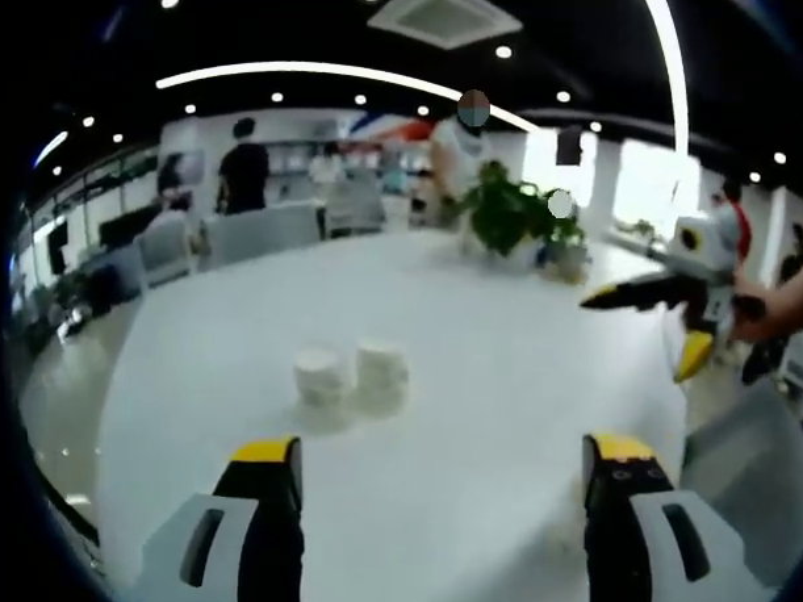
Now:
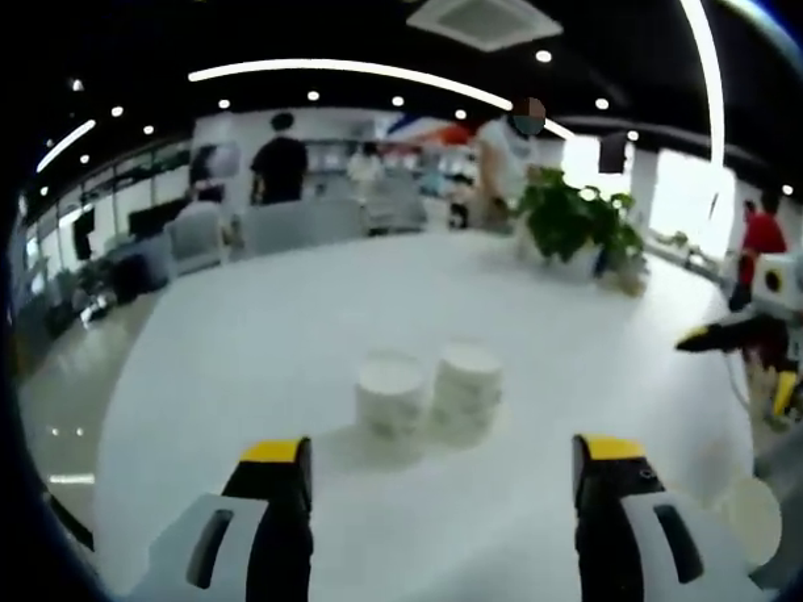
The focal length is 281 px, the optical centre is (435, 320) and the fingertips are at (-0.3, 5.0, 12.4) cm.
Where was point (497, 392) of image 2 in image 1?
[403, 371]
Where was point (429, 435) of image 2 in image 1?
[356, 412]
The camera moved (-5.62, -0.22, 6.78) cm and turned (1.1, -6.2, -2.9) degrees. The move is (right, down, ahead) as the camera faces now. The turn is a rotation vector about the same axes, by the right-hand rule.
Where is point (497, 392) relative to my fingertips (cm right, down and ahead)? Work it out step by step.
Same point in image 1: (403, 371)
Lens distortion: small
Corrected for the turn = (403, 371) rotated by (-1.1, 6.2, 2.9) degrees = (431, 375)
Shift in x = 431 - 497 = -66 px
Pixels from centre = 431 - 435 = -4 px
Depth = (focal length × move right - pixels from centre × move ahead) / shift = (281 × (-5.62) - (-4) × 6.78) / (-66) = (-1579.22 - (-27.12)) / (-66) = -1552.1 / (-66) = 23.5 cm
Right of the camera ≈ 5.4 cm
Down from the camera ≈ 6.2 cm
From the fingertips = (right, down, depth) - fingertips = (5.4, 6.2, 23.5) - (-0.3, 5.0, 12.4) = (5.7, 1.2, 11.1) cm
Is that point where the fingertips would close? no
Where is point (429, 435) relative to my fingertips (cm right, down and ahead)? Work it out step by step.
Same point in image 1: (356, 412)
Lens distortion: too large to triangulate
Depth ≈ 25.9 cm
Right of the camera ≈ -0.6 cm
Down from the camera ≈ 11.3 cm
From the fingertips = (right, down, depth) - fingertips = (-0.6, 11.3, 25.9) - (-0.3, 5.0, 12.4) = (-0.3, 6.3, 13.5) cm
Is that point where the fingertips would close? no
